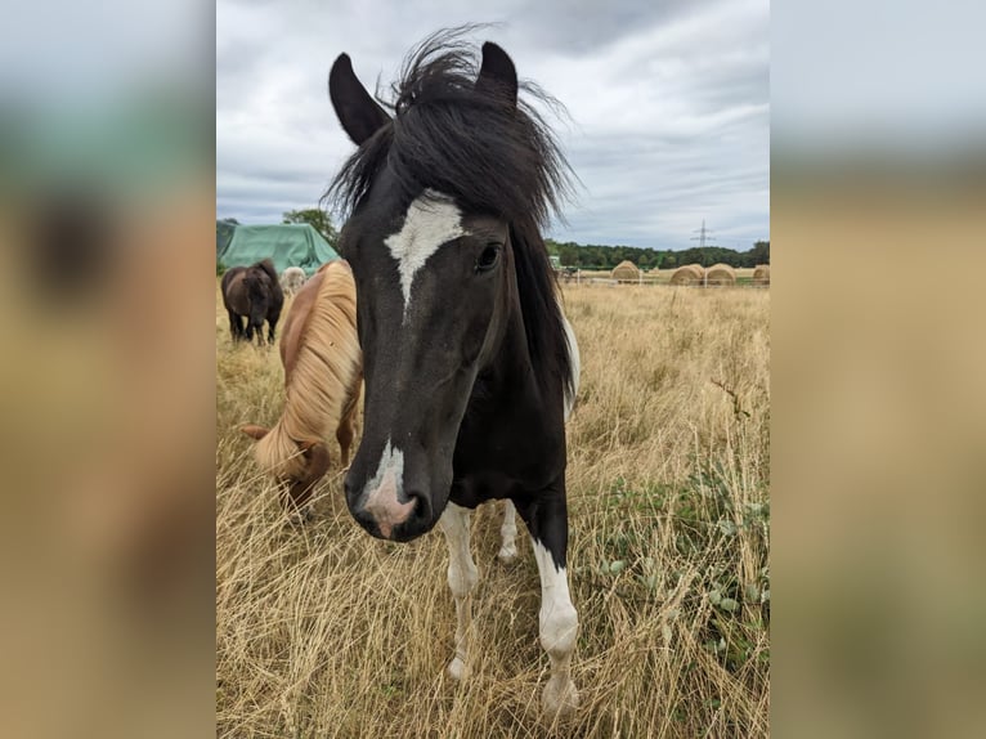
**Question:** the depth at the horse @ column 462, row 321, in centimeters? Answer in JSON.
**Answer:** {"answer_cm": 126.8}

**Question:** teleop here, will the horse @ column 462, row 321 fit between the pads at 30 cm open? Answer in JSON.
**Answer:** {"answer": false}

